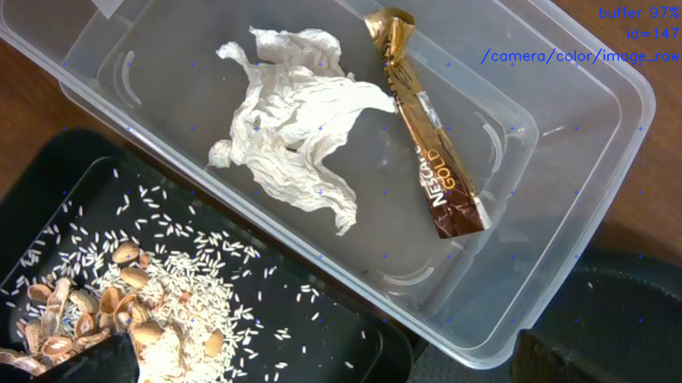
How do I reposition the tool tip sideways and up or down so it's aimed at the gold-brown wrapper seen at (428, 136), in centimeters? right: 7.1, up: 0.3
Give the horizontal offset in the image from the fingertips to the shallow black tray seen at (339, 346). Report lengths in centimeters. right: 0.9
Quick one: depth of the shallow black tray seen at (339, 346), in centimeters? 28.5
